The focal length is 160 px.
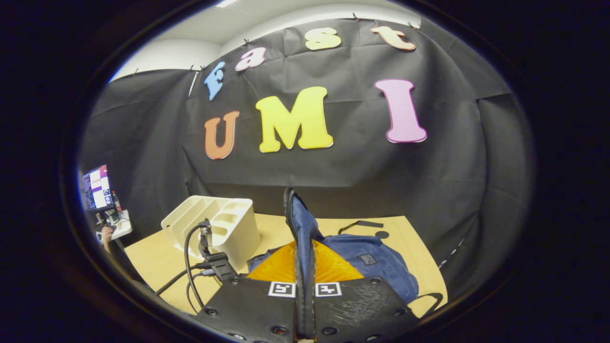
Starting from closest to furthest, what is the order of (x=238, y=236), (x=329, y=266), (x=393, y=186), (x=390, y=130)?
1. (x=329, y=266)
2. (x=238, y=236)
3. (x=390, y=130)
4. (x=393, y=186)

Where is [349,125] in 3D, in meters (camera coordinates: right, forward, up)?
(0.184, 0.553, 0.271)

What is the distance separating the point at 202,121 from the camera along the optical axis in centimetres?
85.9

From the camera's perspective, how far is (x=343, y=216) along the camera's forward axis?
0.68m

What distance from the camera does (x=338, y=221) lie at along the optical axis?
677 millimetres

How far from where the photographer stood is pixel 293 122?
640 mm

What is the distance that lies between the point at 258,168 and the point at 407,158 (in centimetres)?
67.2

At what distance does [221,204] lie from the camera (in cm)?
54.6

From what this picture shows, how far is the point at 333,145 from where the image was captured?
599 millimetres

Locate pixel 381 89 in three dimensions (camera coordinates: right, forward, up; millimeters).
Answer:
(307, 443, 428)

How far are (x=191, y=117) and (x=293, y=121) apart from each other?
95.0 cm

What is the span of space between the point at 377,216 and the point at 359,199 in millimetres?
133

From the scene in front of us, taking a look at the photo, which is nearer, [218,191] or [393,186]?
[393,186]

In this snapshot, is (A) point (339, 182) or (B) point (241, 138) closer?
(A) point (339, 182)

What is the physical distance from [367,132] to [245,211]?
530 millimetres

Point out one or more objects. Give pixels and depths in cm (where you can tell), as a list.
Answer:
- monitor (97, 188)
- bookshelf (217, 228): 40.3 cm
- wooden table (157, 257)
- schoolbag (376, 262)

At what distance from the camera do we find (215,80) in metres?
0.76

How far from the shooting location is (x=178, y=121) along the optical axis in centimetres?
92.8
